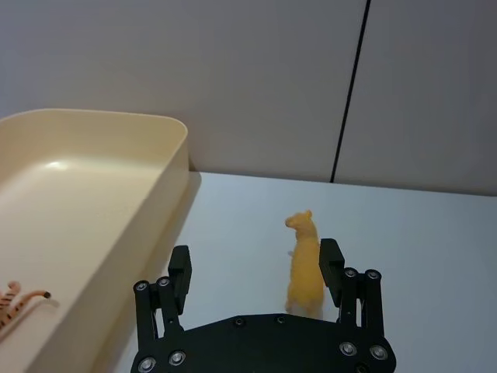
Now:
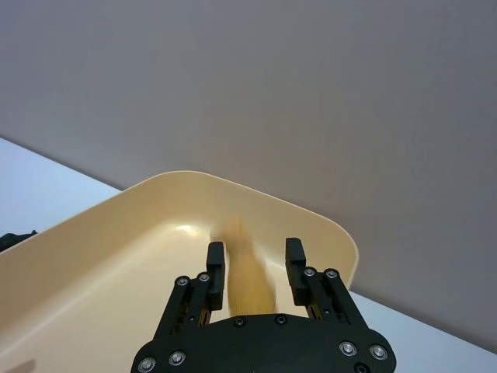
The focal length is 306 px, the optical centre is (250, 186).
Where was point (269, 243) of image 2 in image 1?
[129, 156]
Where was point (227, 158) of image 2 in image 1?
[69, 89]
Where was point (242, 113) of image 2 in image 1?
[65, 43]
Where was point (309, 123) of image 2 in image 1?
[121, 40]
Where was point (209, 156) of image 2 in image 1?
[53, 93]
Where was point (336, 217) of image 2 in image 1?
[171, 115]
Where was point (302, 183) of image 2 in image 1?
[136, 94]
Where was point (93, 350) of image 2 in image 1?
out of view
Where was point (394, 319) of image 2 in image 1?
[233, 178]
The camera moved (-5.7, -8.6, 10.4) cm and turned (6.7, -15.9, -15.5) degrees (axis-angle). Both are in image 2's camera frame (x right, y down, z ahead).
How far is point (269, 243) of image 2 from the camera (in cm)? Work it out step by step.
Same point in image 1: (129, 156)
Lens distortion: small
With the camera's turn undone = (129, 156) rotated by (-6.7, 15.9, 15.5) degrees = (226, 174)
Disparity in y = 174 - 243 = -69 px
Pixels from centre = 174 - 186 = -12 px
Depth = (focal length × move down - pixels from centre × move ahead) / disparity = (306 × (-8.6) - (-12) × 10.4) / (-69) = (-2631.6 - (-124.8)) / (-69) = -2506.8 / (-69) = 36.3 cm
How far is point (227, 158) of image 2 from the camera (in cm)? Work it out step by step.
Same point in image 1: (69, 89)
Lens distortion: small
With the camera's turn undone = (69, 89) rotated by (-6.7, 15.9, 15.5) degrees = (195, 106)
Disparity in y = 106 - 158 = -52 px
Pixels from centre = 106 - 186 = -80 px
Depth = (focal length × move down - pixels from centre × move ahead) / disparity = (306 × (-8.6) - (-80) × 10.4) / (-52) = (-2631.6 - (-832)) / (-52) = -1799.6 / (-52) = 34.6 cm
